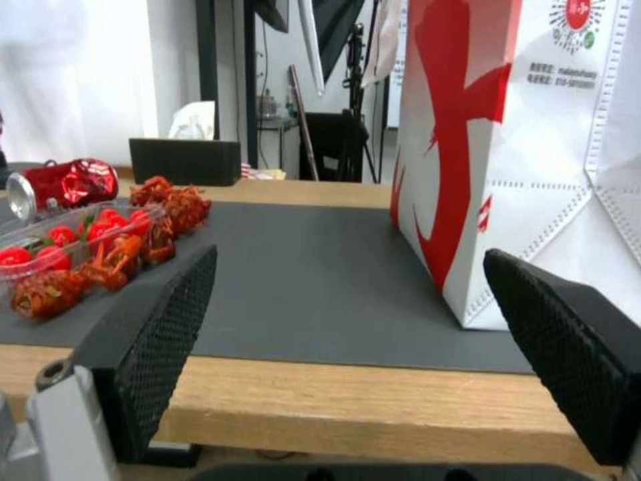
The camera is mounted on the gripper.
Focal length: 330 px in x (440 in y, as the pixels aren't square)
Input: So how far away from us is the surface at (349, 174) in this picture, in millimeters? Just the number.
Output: 2491
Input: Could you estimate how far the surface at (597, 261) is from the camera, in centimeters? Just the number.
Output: 26.5
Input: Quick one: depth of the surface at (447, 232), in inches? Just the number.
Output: 12.1
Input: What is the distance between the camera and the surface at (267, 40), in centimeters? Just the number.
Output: 269.7
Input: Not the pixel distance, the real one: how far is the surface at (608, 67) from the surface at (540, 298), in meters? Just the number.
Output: 0.231
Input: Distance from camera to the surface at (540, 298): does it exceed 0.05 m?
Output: yes
